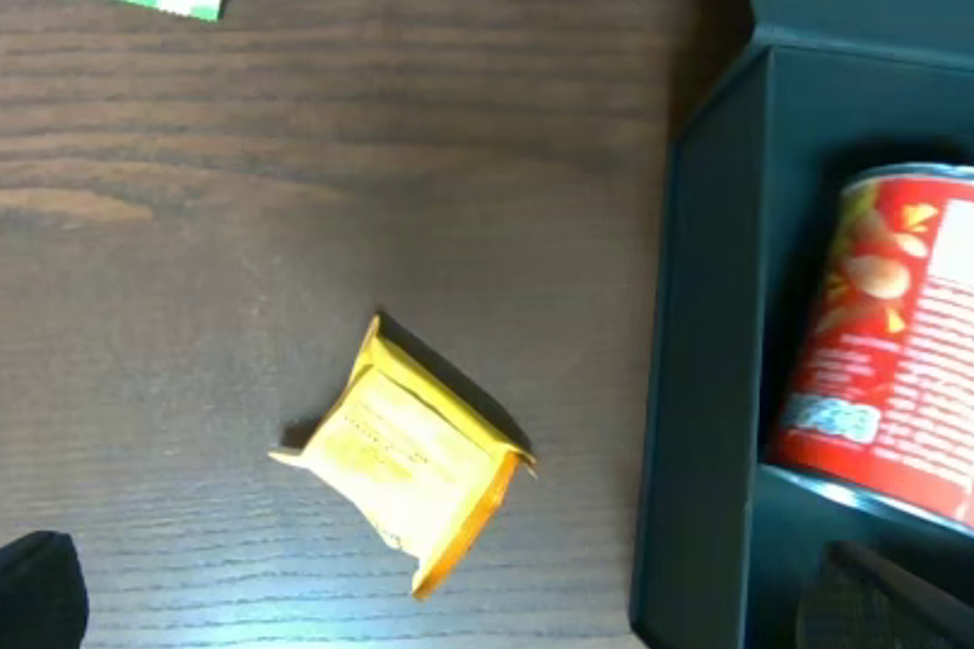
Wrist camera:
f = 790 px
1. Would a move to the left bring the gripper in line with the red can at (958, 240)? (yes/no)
No.
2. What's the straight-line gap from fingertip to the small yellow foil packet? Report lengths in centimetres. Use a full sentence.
The distance from the fingertips to the small yellow foil packet is 15.9 cm.
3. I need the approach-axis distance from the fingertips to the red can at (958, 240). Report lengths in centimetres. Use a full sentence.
In the gripper's forward direction, the gap from the tips to the red can at (958, 240) measures 14.1 cm.
